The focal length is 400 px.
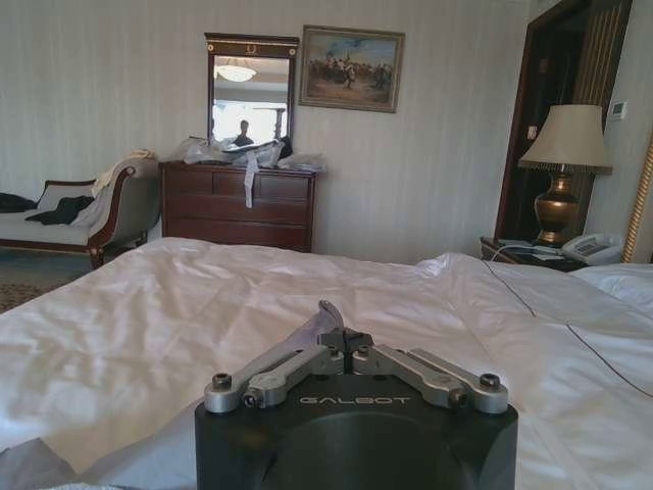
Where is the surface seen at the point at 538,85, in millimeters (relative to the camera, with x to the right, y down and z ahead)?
(1705, -1277, 3111)

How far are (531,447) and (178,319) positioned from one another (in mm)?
701

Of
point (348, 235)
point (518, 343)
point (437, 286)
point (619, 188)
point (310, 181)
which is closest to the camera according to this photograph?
point (518, 343)

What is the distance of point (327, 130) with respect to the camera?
3.37 metres

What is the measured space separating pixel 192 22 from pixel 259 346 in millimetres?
3293

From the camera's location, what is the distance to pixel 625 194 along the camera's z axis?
195.7 cm

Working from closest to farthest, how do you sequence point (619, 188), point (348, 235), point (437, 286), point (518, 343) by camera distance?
point (518, 343)
point (437, 286)
point (619, 188)
point (348, 235)

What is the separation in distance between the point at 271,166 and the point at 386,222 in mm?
1137

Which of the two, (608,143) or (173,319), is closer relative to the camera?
(173,319)

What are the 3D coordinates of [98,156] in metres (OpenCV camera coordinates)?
(-1.953, -0.796, 3.476)

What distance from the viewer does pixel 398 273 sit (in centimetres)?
147.0

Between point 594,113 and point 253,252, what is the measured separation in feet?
5.82

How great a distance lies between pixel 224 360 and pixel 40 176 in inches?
147.30

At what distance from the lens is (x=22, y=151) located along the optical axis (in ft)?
11.45

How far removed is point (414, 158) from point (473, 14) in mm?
1199

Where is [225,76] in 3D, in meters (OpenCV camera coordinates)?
(-0.781, -1.407, 3.261)

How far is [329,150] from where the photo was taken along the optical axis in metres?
3.41

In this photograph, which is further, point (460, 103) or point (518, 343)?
point (460, 103)

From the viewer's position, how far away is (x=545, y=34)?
301.5 centimetres

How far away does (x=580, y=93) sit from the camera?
2.36 metres

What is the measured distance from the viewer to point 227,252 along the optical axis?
1503 mm

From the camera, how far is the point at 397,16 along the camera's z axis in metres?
3.17

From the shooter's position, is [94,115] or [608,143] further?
[94,115]
